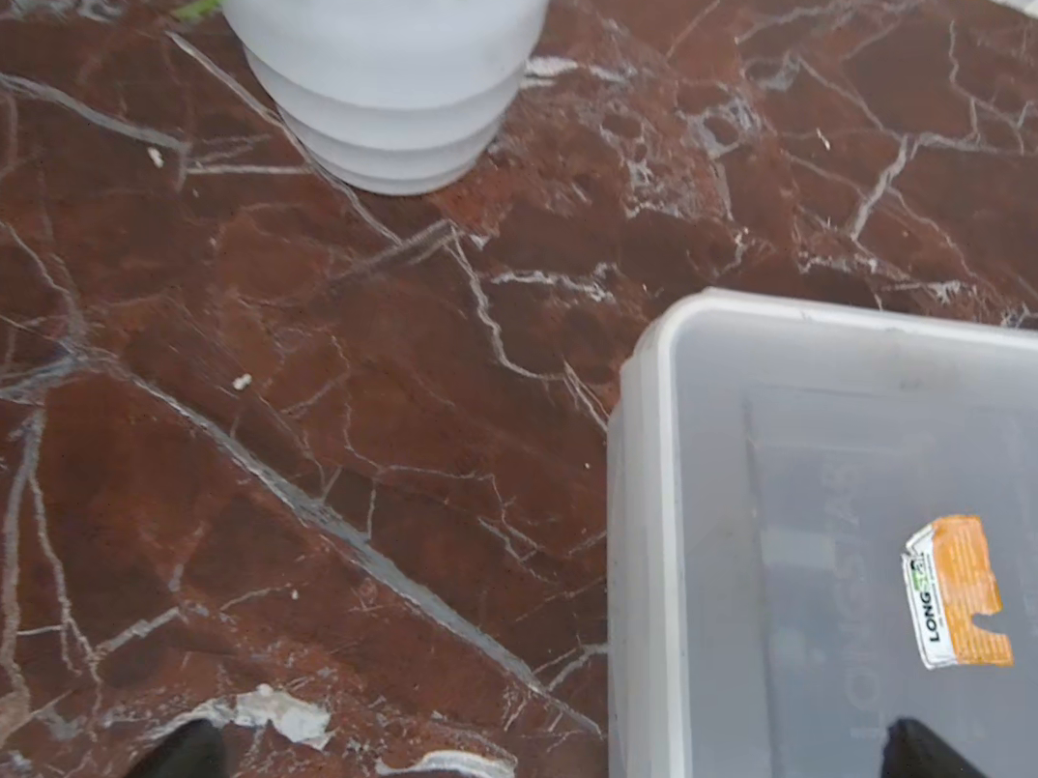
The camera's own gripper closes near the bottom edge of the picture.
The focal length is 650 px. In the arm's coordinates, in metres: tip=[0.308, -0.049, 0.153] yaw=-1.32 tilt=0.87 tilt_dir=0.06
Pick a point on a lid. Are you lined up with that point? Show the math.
Lid: at (889, 617)
Going straight down, the gripper lands at: (468, 706)
Gap right in the image ≈ 0.110 m
Gap up in the image ≈ 0.023 m
Image right, in the arm's axes = (cos(yaw), sin(yaw)) = (cos(-1.32), sin(-1.32)) = (0.248, -0.969)
Image up, in the arm's axes = (-sin(yaw), cos(yaw)) = (0.969, 0.248)
Move = gap right × image right + gap up × image up = 0.110 × (0.248, -0.969) + 0.023 × (0.969, 0.248) = (0.050, -0.101) m
Goal = tip + move = (0.308, -0.049) + (0.050, -0.101) = (0.358, -0.150) m
Distance to move = √(0.050² + (-0.101)²) = 0.113 m
Lined up (within 0.02 m)? 0.113 ≥ 0.02, so no
